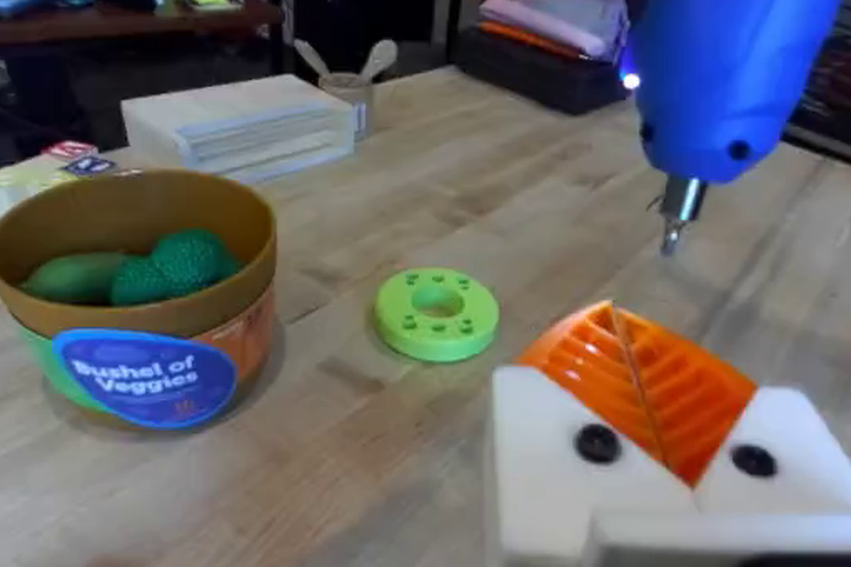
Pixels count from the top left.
Please work out how wide the green disc located at (438, 309) is. [millimetres] No need to be exact. -> 85 mm
Estimate depth: the green disc located at (438, 309). [millimetres] No need to be exact. -> 447 mm
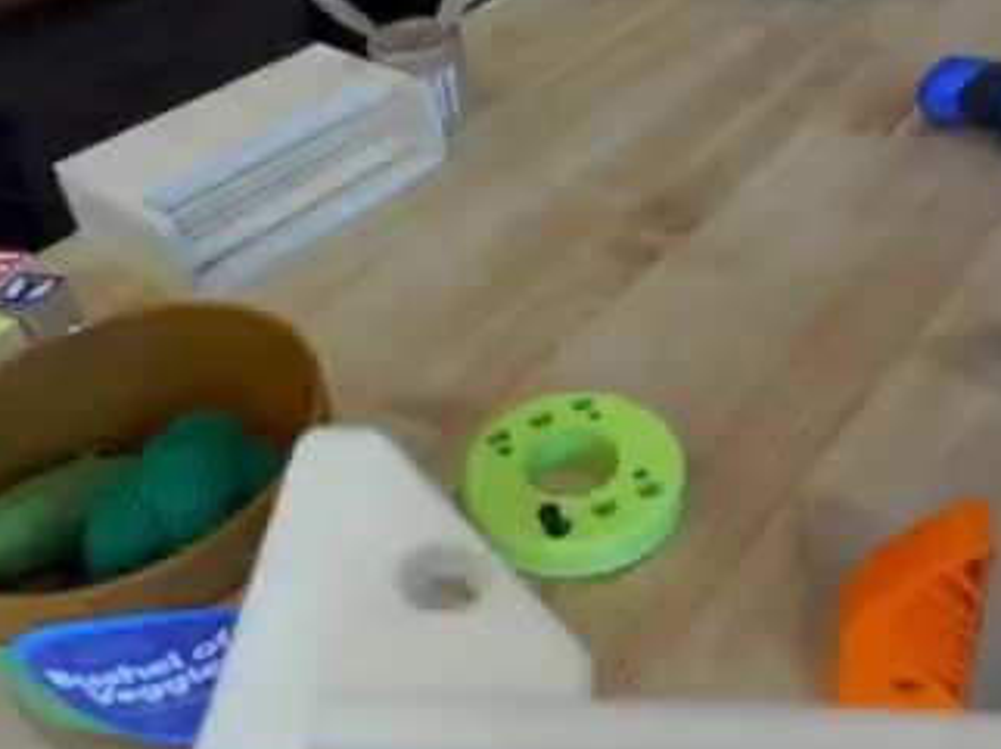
Please work out how wide the round green disc located at (573, 486) is. [millimetres] No need to be exact. -> 85 mm
Estimate depth: the round green disc located at (573, 486). [millimetres] No need to be exact. -> 461 mm
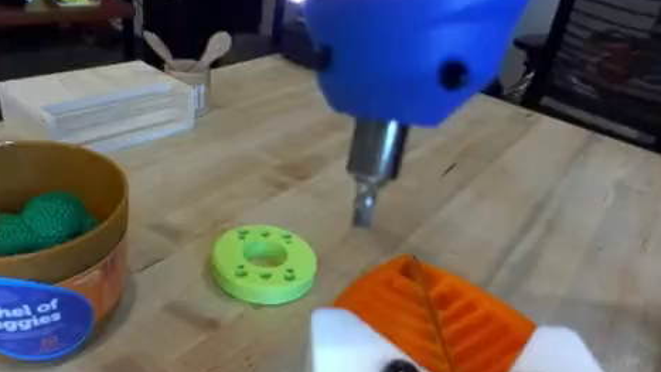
Estimate depth: the bucket located at (23, 304). [millimetres] No need to be exact. -> 295 mm
